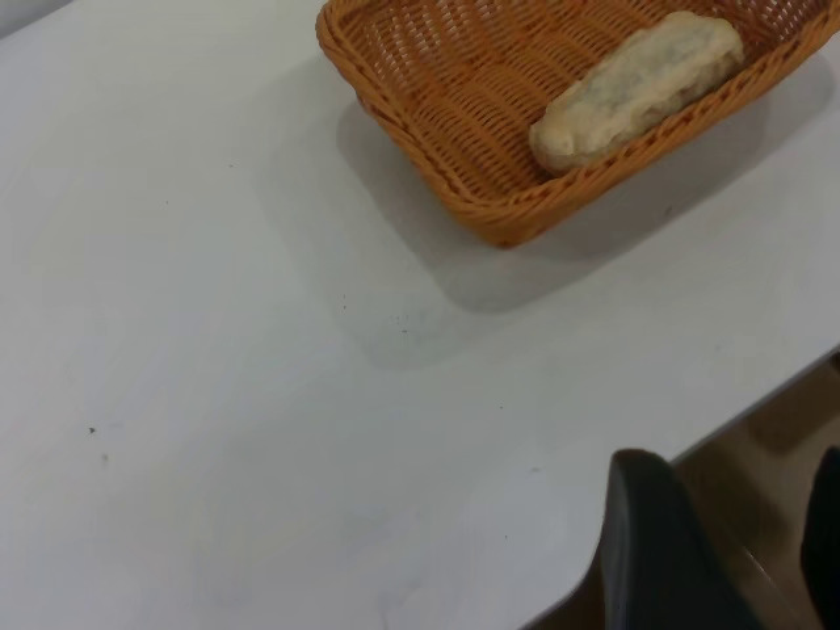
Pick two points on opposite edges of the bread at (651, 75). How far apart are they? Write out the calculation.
True size ~ 14.4 cm
Edge pixels: (533, 152), (730, 25)
Size in the image = sqrt((730 - 533)**2 + (152 - 25)**2) = 234 px
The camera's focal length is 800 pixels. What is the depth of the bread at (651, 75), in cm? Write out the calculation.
Distance from the camera = focal length * true size / size in the image = 800 * 14.4 / 234 = 49.2 cm
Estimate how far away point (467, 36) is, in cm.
54.5
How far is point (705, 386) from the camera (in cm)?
44.3
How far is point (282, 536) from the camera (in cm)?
43.4
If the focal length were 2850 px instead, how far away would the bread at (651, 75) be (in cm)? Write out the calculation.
Distance from the camera = focal length * true size / size in the image = 2850 * 14.4 / 234 = 175.4 cm
